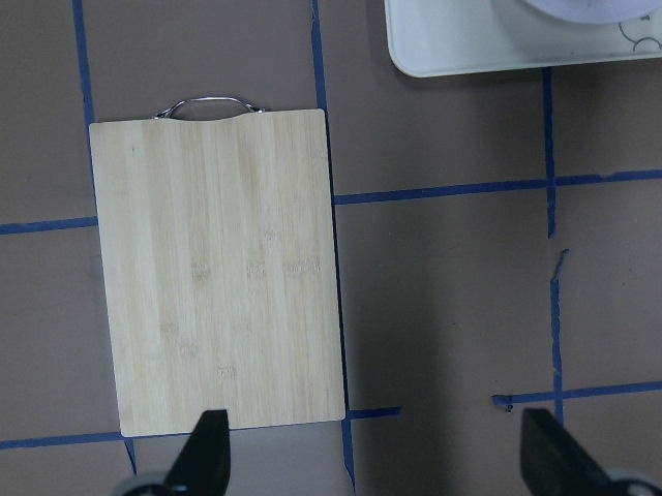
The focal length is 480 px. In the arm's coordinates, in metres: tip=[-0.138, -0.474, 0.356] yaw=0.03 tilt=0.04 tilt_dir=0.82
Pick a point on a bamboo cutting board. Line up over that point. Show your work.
Bamboo cutting board: at (216, 269)
Where the gripper would land: (336, 278)
Offset right in the picture ≈ -0.127 m
Offset up in the picture ≈ 0.011 m
Picture right, in the arm's axes = (cos(yaw), sin(yaw)) = (cos(0.03), sin(0.03)) = (1.000, 0.030)
Picture up, in the arm's axes = (-sin(yaw), cos(yaw)) = (-0.030, 1.000)
Move = offset right × picture right + offset up × picture up = -0.127 × (1.000, 0.030) + 0.011 × (-0.030, 1.000) = (-0.127, 0.007) m
Target = tip + move = (-0.138, -0.474) + (-0.127, 0.007) = (-0.265, -0.467) m
Length of the move = √((-0.127)² + 0.007²) = 0.127 m
Lined up to begin with (within 0.02 m)? 0.127 ≥ 0.02, so no
